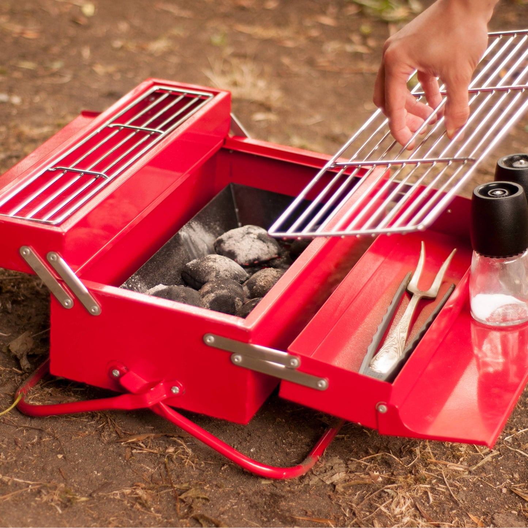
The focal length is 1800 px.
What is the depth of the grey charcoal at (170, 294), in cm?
182.8
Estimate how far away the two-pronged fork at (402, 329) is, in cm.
177.2
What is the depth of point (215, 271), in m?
1.898
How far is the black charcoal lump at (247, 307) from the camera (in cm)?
180.3
